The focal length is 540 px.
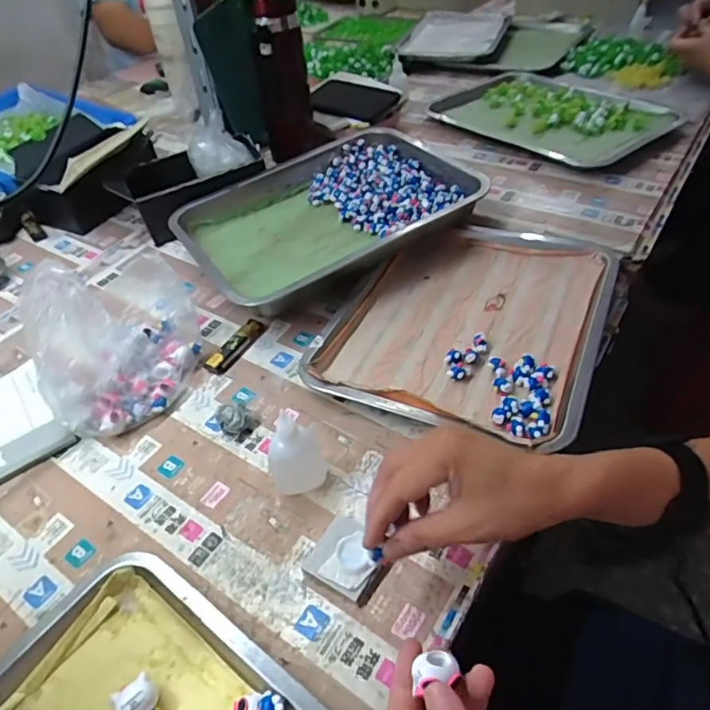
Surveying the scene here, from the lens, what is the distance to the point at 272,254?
68.5 cm

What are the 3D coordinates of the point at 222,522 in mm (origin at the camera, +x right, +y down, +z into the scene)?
(-107, 136, 439)

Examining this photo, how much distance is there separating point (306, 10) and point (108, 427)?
1025 mm

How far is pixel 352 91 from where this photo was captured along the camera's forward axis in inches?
31.86

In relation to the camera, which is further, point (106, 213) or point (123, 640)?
point (106, 213)

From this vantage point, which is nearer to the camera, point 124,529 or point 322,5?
point 124,529

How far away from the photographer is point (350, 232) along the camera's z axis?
0.674m

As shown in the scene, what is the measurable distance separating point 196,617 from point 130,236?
1.811 feet

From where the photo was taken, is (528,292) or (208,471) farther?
(528,292)

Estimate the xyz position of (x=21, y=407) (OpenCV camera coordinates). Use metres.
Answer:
(-0.331, 0.052, 0.539)

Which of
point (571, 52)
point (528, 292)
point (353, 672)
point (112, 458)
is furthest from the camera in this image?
point (571, 52)

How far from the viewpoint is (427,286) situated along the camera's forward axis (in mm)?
626

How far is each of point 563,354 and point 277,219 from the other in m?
0.404

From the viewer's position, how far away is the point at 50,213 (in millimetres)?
770

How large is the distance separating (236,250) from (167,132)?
1.175 ft

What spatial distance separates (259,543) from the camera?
0.423m

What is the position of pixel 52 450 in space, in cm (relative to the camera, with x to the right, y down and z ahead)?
(-28.0, 8.8, 50.3)

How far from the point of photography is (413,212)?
646mm

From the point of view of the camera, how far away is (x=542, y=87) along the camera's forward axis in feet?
2.796

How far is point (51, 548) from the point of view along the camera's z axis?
433mm

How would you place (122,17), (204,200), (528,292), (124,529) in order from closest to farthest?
(124,529) < (528,292) < (204,200) < (122,17)

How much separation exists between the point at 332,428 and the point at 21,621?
0.899ft

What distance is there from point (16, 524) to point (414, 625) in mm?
335
